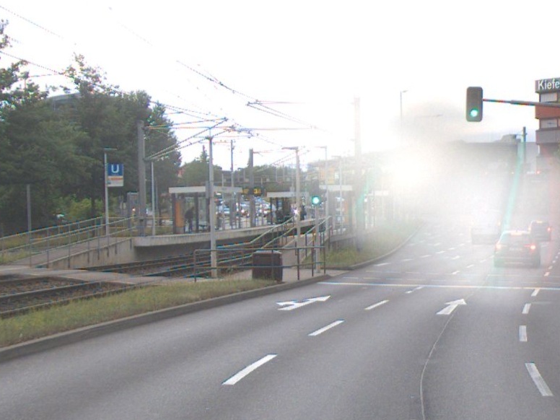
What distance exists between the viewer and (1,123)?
213 ft

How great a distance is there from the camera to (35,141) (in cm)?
7521

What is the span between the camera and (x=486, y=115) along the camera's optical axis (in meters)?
36.6

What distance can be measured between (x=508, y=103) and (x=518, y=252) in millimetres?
9777

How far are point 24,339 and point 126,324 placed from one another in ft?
10.9

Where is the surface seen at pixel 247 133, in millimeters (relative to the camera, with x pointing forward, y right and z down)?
(57005, -1501, -3546)

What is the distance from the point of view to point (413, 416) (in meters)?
9.91

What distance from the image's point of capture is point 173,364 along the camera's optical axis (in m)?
14.0

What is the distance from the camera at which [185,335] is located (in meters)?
17.8

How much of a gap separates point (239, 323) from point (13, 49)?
60945 mm

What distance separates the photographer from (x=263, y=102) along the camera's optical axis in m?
58.0

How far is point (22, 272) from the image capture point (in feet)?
127

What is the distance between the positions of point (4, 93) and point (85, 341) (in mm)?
64217

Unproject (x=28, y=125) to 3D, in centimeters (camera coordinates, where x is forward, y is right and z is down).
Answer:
(7669, -1594, -515)

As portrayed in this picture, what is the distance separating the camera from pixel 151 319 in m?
20.1

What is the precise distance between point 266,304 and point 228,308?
147 centimetres

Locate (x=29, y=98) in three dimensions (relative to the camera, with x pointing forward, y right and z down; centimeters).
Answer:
(7766, -1606, -686)
